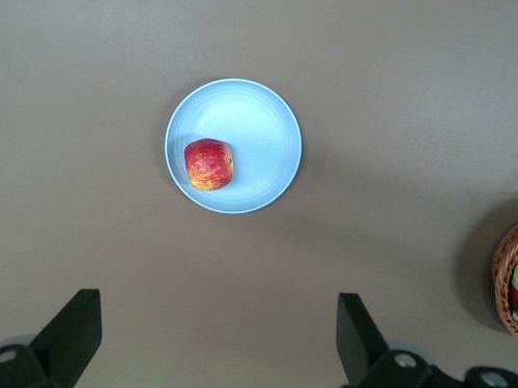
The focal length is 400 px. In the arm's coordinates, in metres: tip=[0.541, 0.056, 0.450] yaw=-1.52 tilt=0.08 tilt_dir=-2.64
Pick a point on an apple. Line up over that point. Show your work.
Apple: pixel (210, 166)
Where the gripper would land: (227, 164)
Error right in the image ≈ -0.022 m
Error up in the image ≈ 0.000 m
Image right, in the arm's axes = (cos(yaw), sin(yaw)) = (cos(-1.52), sin(-1.52)) = (0.051, -0.999)
Image up, in the arm's axes = (-sin(yaw), cos(yaw)) = (0.999, 0.051)
Move = error right * image right + error up * image up = -0.022 * (0.051, -0.999) + 0.000 * (0.999, 0.051) = (-0.001, 0.022) m
New position = tip + move = (0.541, 0.056) + (-0.001, 0.022) = (0.540, 0.078) m
Distance to move = sqrt((-0.001)^2 + 0.022^2) = 0.022 m
Lined up to begin with (within 0.02 m)? 0.022 >= 0.02, so no
